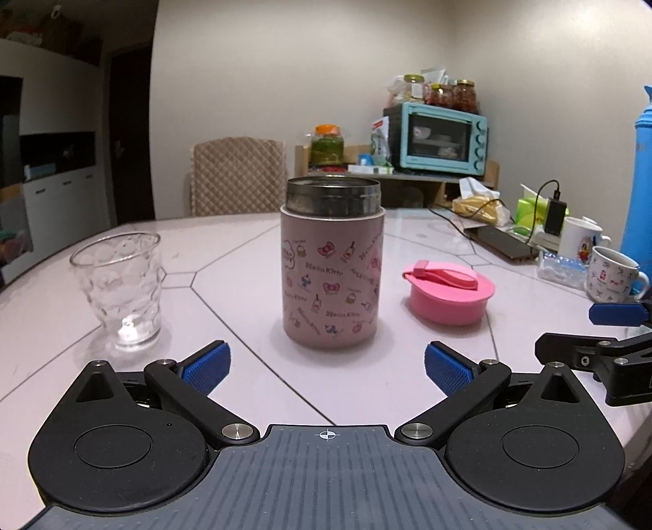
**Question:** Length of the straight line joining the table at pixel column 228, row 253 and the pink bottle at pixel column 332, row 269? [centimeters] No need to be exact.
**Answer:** ~28 centimeters

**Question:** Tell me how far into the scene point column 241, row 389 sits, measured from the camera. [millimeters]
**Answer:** ~200 millimeters

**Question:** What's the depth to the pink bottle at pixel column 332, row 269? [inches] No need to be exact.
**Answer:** ~9 inches

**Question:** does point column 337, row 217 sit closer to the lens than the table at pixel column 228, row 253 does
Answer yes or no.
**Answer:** yes

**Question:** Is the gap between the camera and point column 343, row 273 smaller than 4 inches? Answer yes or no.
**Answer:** no

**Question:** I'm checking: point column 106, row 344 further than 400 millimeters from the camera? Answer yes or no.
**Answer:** no

